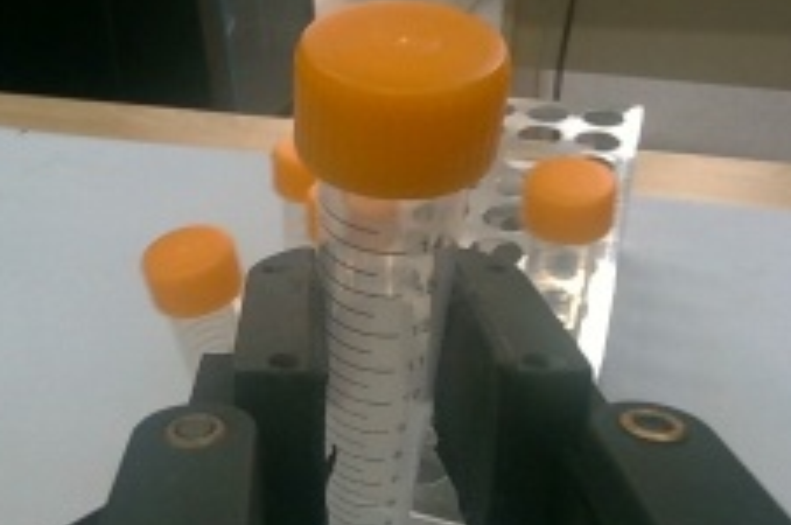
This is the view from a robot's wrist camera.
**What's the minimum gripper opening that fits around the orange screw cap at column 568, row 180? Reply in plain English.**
It measures about 0.8 inches.

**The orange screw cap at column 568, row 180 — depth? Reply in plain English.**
Somewhere near 6.7 inches.

